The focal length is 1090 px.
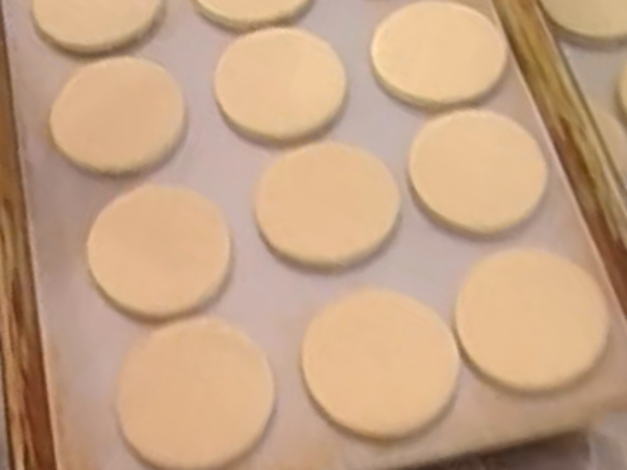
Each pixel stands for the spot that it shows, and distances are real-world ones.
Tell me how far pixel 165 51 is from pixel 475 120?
24.7cm

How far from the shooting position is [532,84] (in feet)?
2.601

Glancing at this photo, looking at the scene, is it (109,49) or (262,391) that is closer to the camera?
(262,391)

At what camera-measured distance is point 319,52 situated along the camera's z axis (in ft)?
2.611

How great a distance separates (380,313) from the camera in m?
0.695

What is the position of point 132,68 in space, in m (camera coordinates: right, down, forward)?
(-0.136, -0.125, 0.819)

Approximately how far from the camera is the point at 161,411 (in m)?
0.675

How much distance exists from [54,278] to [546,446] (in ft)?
1.151

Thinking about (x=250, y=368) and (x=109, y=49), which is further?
(x=109, y=49)

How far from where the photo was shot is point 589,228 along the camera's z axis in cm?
73.1

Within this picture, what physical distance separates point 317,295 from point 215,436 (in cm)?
12.2

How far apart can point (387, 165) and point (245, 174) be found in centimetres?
10.1

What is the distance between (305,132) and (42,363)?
0.794ft

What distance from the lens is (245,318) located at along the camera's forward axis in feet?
2.410

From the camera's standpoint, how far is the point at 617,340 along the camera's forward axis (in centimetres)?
69.8

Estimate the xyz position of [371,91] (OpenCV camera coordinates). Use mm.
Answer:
(43, -107, 807)

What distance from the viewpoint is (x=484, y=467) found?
0.732 metres

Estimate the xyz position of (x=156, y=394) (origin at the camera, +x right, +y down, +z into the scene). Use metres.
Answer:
(-0.098, 0.099, 0.683)

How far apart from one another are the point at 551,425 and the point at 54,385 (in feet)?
1.021

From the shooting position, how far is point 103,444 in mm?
673
